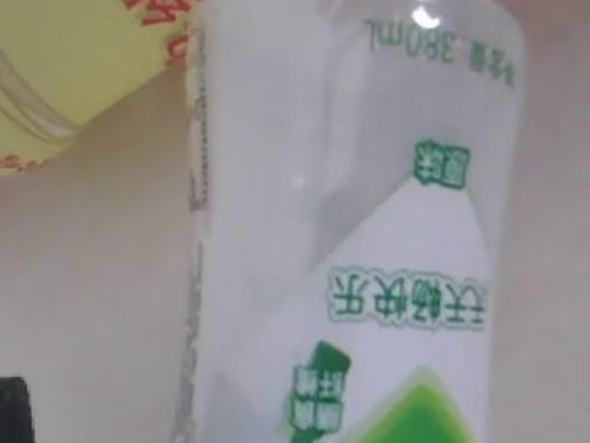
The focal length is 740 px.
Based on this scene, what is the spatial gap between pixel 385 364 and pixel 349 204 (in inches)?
0.99

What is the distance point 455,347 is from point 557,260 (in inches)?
2.28

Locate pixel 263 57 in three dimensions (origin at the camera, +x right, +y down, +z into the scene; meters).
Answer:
(-0.005, -0.027, 0.121)

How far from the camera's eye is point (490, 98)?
0.12 metres

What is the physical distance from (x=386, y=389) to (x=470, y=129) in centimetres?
4.4

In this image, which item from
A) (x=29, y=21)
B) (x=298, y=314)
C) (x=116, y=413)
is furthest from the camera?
(x=116, y=413)

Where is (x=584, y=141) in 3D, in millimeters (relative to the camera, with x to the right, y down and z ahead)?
(65, -18, 165)

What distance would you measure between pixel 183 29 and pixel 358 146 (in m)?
0.06

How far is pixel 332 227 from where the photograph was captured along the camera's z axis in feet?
0.38

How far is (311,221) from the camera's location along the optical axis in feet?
0.38

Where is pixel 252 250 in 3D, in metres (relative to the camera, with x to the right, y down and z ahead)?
(-0.007, 0.005, 0.119)

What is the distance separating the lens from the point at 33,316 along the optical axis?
0.20 m

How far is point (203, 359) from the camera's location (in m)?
0.12

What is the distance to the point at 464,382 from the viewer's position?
0.12 m

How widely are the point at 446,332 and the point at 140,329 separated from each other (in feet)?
0.31

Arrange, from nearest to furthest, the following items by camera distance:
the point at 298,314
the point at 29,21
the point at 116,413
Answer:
the point at 298,314 < the point at 29,21 < the point at 116,413

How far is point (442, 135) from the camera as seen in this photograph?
0.12m

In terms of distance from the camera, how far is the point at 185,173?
0.620 ft

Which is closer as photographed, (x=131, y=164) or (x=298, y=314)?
(x=298, y=314)

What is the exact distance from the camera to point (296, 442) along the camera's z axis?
110mm

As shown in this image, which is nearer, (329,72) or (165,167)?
(329,72)

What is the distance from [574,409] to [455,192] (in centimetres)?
7.0

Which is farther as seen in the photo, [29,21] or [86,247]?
[86,247]
